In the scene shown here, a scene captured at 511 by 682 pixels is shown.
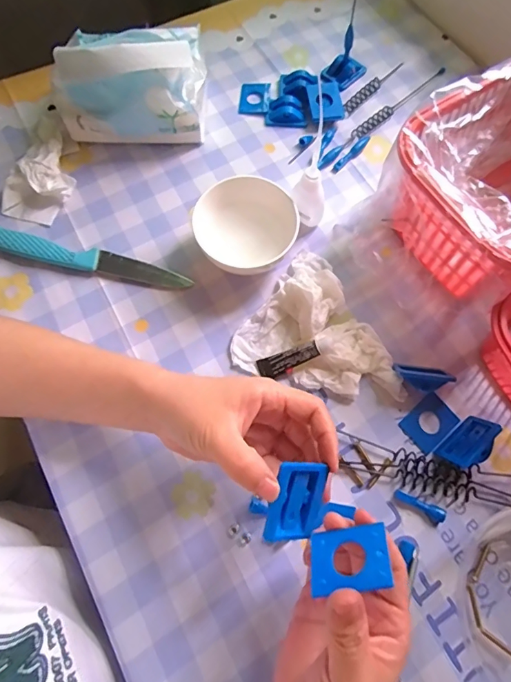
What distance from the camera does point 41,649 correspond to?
0.29m

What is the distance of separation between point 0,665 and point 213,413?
0.541ft

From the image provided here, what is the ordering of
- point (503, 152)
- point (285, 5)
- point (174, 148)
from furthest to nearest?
point (285, 5) > point (174, 148) > point (503, 152)

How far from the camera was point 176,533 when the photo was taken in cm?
34.6

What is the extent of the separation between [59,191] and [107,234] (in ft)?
0.20

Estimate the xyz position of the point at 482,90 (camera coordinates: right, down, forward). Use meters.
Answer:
(0.181, -0.201, 0.322)

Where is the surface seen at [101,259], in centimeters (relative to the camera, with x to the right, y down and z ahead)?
(-13.9, -7.5, 40.1)

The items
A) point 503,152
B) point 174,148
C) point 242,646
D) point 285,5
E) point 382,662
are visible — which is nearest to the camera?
point 382,662

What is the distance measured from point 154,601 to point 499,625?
240mm

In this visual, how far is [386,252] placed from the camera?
40.3 centimetres

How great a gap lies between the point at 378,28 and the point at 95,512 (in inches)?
22.81

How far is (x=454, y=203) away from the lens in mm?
288

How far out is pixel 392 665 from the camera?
9.68 inches

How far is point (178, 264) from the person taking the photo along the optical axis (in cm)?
40.5

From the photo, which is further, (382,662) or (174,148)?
(174,148)

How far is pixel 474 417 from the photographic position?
35.8cm

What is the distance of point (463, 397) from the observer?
1.209 ft

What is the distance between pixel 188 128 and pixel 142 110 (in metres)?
0.04

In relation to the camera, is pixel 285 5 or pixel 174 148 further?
pixel 285 5

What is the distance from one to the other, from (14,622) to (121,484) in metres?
0.10

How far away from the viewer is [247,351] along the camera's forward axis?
0.38 metres

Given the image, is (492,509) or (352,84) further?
(352,84)

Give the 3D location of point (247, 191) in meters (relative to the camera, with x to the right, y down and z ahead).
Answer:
(-0.007, -0.134, 0.382)
